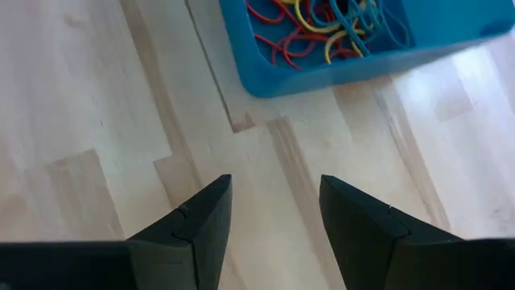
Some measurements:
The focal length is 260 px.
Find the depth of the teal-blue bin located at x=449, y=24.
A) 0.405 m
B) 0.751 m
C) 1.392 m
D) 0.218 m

D) 0.218 m

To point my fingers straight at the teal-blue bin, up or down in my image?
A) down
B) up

B) up

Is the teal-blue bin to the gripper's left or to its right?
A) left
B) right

B) right

